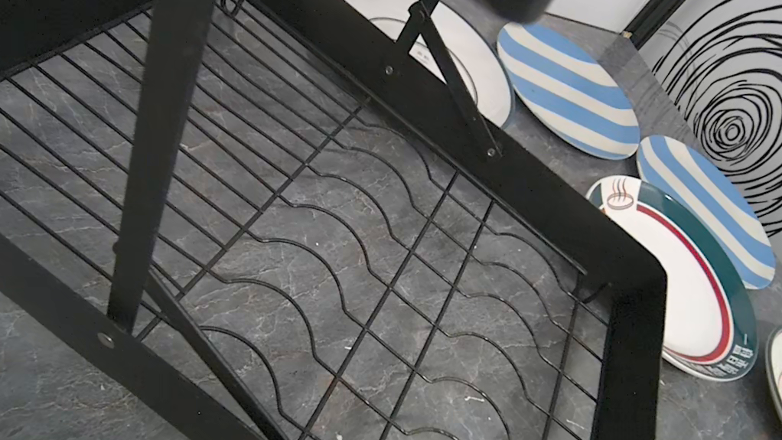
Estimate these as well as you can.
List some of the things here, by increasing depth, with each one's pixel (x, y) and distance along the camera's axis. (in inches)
white plate with green rim: [710, 333], 18.5 in
blue white striped plate: [562, 84], 23.3 in
blue white striped plate: [676, 168], 23.8 in

